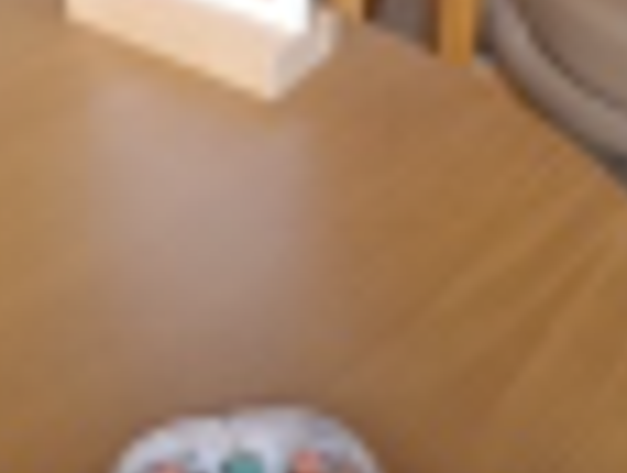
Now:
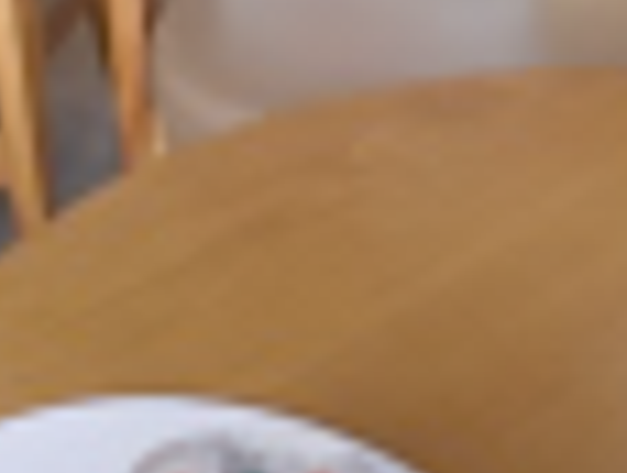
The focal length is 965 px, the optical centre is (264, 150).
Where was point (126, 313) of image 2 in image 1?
out of view
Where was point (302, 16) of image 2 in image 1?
out of view
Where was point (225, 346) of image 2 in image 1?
out of view
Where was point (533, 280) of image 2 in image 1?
out of view
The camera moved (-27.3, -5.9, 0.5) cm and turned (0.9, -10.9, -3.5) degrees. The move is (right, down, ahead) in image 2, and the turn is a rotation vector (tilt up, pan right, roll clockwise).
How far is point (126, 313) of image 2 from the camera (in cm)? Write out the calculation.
Match in image 1: out of view, so can't triangulate
Depth ≈ 35.3 cm
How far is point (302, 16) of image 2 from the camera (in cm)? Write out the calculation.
Match in image 1: out of view, so can't triangulate
Depth ≈ 74.3 cm
